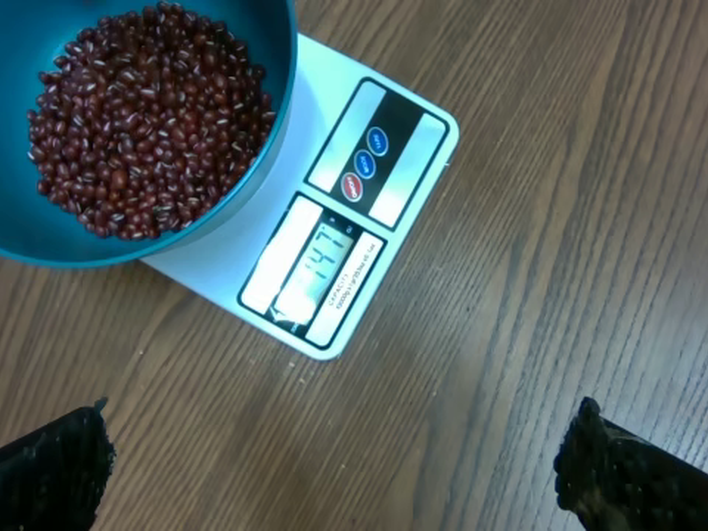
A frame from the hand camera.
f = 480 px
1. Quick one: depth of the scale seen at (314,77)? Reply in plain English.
The depth is 26.1 centimeters.
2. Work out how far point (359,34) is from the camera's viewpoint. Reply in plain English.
The camera is 28.4 centimeters from point (359,34).
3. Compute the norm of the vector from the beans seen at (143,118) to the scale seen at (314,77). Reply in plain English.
9.3 centimeters
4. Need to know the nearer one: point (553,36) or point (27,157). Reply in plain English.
Pretty sure it's point (27,157).
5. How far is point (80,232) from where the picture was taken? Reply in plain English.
22.5 centimeters, roughly.
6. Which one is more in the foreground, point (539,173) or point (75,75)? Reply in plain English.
Closer: point (75,75)
